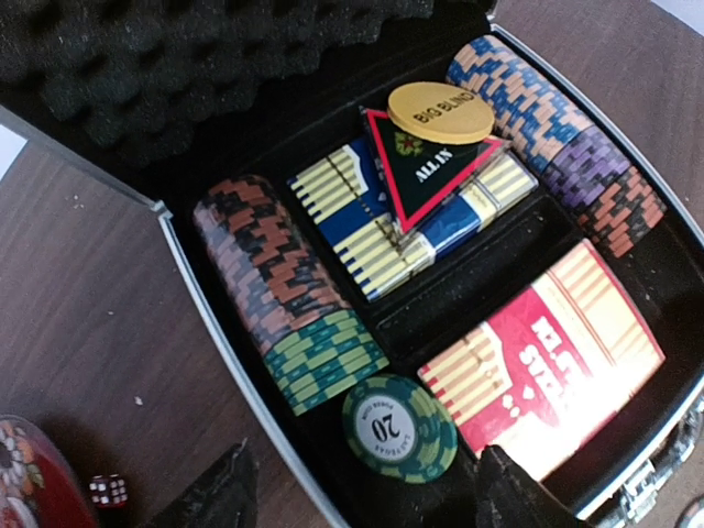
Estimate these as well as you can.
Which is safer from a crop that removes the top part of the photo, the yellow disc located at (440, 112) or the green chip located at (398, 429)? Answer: the green chip
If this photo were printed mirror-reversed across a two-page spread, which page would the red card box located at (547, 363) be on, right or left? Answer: left
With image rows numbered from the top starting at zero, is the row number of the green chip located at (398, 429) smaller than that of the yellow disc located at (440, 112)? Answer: no
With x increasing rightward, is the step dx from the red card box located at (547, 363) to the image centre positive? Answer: no
